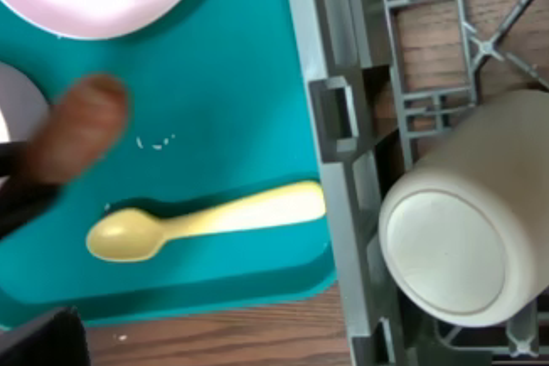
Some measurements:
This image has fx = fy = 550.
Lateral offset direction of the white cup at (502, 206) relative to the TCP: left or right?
right
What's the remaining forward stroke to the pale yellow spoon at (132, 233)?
About 204 millimeters.
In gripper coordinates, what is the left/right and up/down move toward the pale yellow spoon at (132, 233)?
The gripper should go 131 millimeters left and 121 millimeters down.
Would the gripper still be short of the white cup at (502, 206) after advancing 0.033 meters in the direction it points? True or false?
True.
